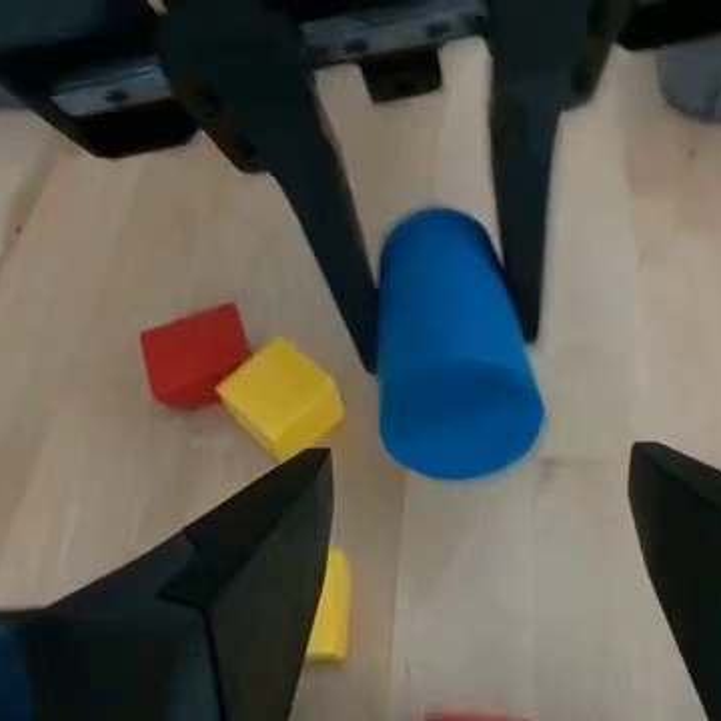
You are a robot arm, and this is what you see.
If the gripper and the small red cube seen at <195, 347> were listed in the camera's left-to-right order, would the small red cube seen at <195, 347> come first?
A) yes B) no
A
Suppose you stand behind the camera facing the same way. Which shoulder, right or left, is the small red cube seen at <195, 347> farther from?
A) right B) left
A
